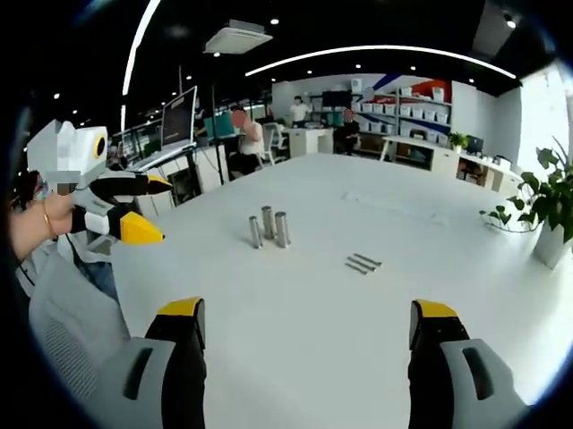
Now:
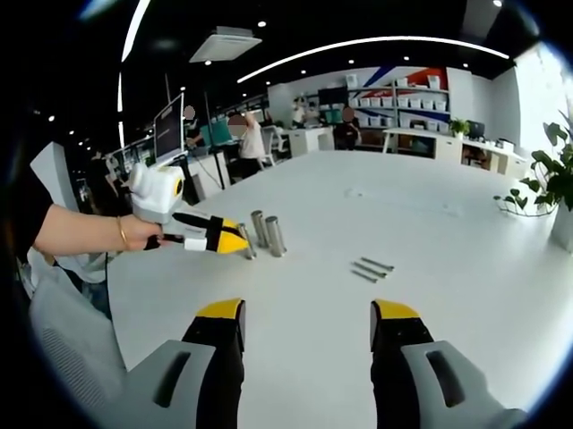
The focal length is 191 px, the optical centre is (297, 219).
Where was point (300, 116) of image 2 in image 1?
[302, 116]
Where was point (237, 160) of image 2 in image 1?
[237, 154]
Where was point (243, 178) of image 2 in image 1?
[243, 173]
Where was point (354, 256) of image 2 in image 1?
[349, 253]
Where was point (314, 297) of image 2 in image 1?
[314, 283]
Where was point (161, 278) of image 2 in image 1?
[170, 262]
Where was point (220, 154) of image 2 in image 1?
[221, 146]
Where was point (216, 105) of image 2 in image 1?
[222, 98]
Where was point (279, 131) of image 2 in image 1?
[280, 129]
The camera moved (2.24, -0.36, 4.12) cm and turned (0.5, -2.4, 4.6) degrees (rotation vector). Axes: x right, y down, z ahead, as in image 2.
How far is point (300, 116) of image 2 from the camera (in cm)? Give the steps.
In image 1: (302, 116)
Lens distortion: too large to triangulate
Depth ≈ 427.6 cm
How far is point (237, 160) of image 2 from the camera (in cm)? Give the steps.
In image 1: (237, 154)
Lens distortion: small
Corrected for the turn = (237, 154) rotated by (-0.5, 2.4, -4.6) degrees = (241, 161)
Disparity in x = 241 - 237 = 4 px, too small to triangulate
Depth ≈ 239.1 cm
